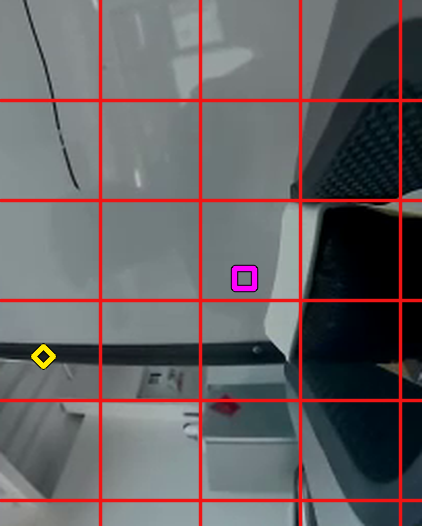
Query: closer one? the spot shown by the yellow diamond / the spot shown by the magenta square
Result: The spot shown by the magenta square
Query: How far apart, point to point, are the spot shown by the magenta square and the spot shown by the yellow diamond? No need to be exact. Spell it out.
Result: Seven inches
